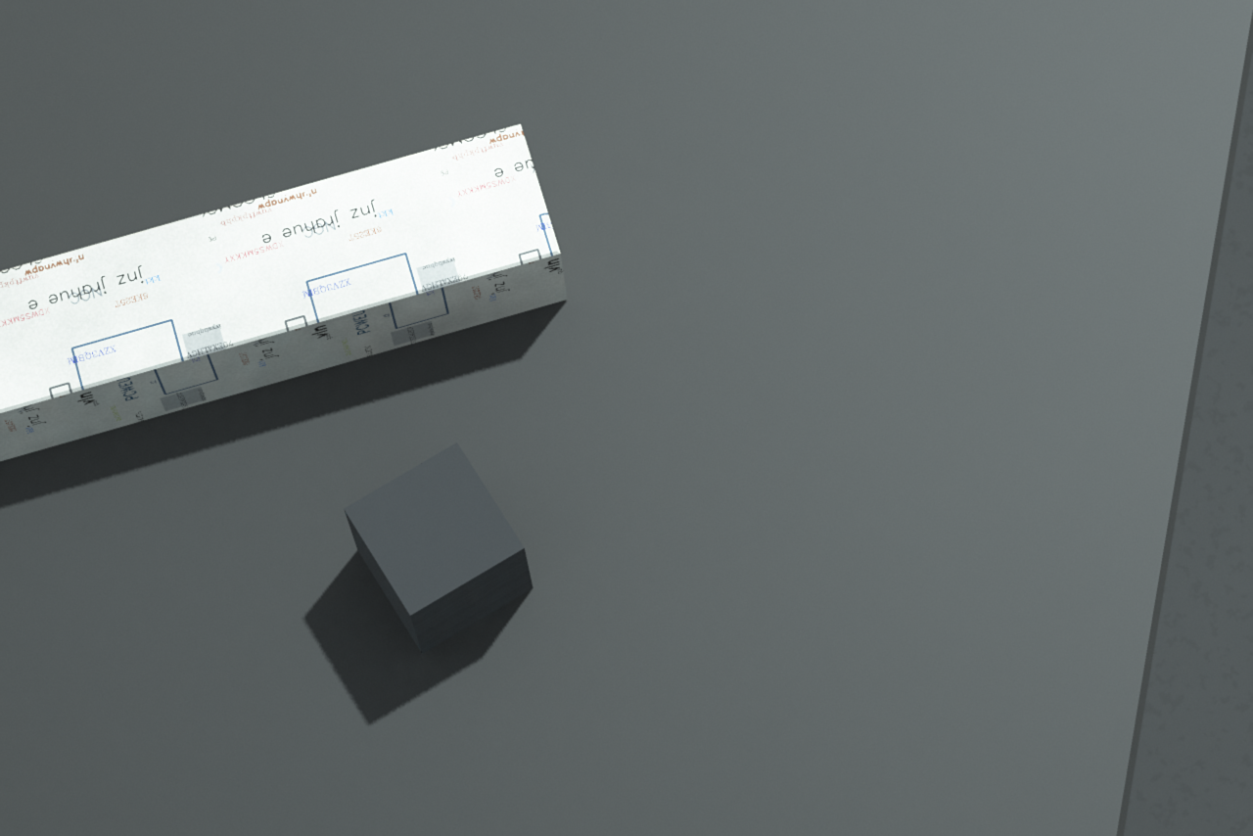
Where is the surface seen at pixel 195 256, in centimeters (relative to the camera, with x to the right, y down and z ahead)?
(-12.2, -4.6, 115.4)

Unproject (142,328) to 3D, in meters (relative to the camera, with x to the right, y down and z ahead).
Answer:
(-0.136, -0.025, 1.147)

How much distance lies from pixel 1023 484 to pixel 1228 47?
150 millimetres

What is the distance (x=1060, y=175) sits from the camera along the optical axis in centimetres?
119.0

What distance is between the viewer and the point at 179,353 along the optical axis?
3.753ft

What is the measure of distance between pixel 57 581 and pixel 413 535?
0.11 m

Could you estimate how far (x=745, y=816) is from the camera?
112.8cm

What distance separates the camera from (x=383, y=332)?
3.826 feet

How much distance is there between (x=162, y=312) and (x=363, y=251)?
0.194ft

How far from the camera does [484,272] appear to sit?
1149 millimetres

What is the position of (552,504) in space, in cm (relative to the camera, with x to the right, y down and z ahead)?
(-2.1, 2.5, 116.2)

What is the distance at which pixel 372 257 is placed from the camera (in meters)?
1.15

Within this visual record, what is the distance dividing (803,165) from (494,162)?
0.10m

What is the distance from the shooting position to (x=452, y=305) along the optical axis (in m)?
1.16

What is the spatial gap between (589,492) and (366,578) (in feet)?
0.22

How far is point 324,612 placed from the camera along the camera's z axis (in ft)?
3.79

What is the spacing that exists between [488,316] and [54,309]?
4.92 inches

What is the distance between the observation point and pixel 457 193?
115.7 cm
